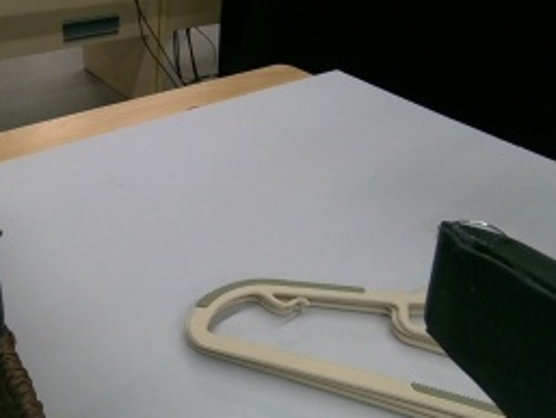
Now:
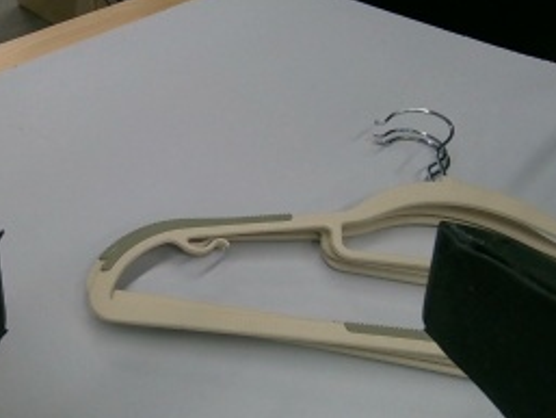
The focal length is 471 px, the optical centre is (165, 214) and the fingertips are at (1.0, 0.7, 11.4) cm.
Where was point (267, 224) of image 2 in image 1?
[342, 292]
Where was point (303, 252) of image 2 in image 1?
[375, 323]
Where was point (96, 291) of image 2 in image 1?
[193, 322]
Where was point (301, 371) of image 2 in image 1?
out of view
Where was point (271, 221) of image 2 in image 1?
[346, 291]
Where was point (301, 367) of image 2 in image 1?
out of view
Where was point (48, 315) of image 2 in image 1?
[150, 342]
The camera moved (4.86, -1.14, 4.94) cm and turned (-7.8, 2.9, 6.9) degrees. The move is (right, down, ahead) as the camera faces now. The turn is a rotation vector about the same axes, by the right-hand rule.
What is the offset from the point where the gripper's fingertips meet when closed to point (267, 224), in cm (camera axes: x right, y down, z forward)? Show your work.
In image 1: (342, 292)
Lens distortion: small
Corrected for the turn = (342, 292) rotated by (7.8, -2.9, -6.9) degrees = (318, 207)
Shift in x = 318 − 267 = 51 px
Pixels from centre = 318 − 165 = 153 px
Depth = (focal length × move right − pixels from centre × move ahead) / shift = (471 × 4.86 − 153 × 4.94) / 51 = (2289.06 − 755.82) / 51 = 1533.24 / 51 = 30.1 cm
Right of the camera = (x − centre x) × depth / focal length = (267 − 165) × 30.1 / 471 = 6.5 cm
Down from the camera = (y − centre y) × depth / focal length = (224 − 214) × 30.1 / 471 = 0.6 cm
Offset = (right, down, depth) − fingertips = (6.5, 0.6, 30.1) − (1.0, 0.7, 11.4) = (5.5, -0.1, 18.7) cm
Would closing now pinch that exact spot? no
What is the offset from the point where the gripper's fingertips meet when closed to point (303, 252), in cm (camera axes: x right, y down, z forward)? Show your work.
In image 1: (375, 323)
Lens distortion: small
Corrected for the turn = (375, 323) rotated by (7.8, -2.9, -6.9) degrees = (351, 232)
Shift in x = 351 − 303 = 48 px
Pixels from centre = 351 − 165 = 186 px
Depth = (focal length × move right − pixels from centre × move ahead) / shift = (471 × 4.86 − 186 × 4.94) / 48 = (2289.06 − 918.84) / 48 = 1370.22 / 48 = 28.5 cm
Right of the camera = (x − centre x) × depth / focal length = (303 − 165) × 28.5 / 471 = 8.4 cm
Down from the camera = (y − centre y) × depth / focal length = (252 − 214) × 28.5 / 471 = 2.3 cm
Offset = (right, down, depth) − fingertips = (8.4, 2.3, 28.5) − (1.0, 0.7, 11.4) = (7.4, 1.6, 17.1) cm
Would closing now pinch that exact spot? no
